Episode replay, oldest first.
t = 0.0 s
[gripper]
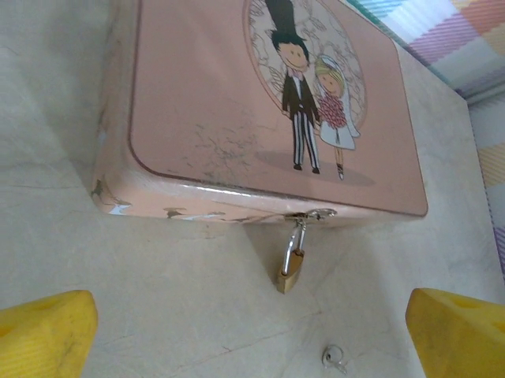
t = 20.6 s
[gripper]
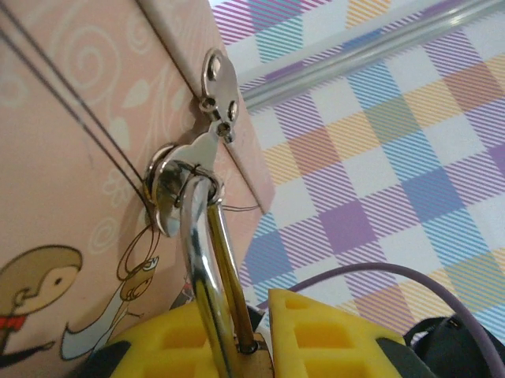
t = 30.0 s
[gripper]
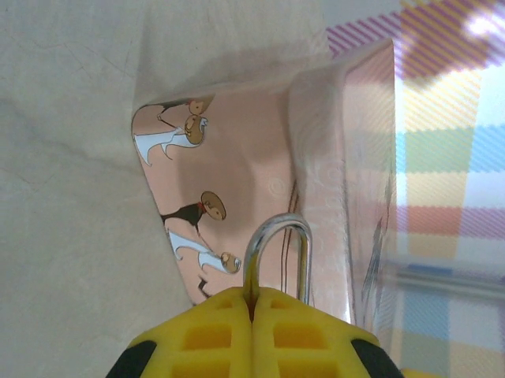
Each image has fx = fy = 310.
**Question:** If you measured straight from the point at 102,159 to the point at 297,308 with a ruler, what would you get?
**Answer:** 8.9 cm

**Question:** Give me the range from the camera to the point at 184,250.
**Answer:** 14.5 cm

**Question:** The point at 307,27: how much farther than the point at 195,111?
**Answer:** 20.0 cm

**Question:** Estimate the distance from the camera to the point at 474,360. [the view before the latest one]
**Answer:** 18.5 cm

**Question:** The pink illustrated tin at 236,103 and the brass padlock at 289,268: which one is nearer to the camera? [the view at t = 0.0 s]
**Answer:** The pink illustrated tin

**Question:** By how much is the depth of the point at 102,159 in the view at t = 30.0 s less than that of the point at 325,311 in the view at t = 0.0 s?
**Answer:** 16.1 cm

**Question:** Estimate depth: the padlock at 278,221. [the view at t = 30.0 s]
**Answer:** 8.6 cm

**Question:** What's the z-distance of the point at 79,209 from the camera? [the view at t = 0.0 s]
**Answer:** 18.2 cm

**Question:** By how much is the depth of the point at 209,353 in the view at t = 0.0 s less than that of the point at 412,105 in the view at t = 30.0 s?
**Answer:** 21.9 cm

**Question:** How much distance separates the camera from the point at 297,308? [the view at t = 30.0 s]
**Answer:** 7.6 cm

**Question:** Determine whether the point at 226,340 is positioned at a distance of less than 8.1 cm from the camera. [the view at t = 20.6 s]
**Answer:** Yes

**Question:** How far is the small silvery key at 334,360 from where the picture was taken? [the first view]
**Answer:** 27.1 cm

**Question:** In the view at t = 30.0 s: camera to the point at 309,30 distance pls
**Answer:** 31.6 cm

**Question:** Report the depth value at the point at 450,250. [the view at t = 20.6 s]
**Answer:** 57.7 cm

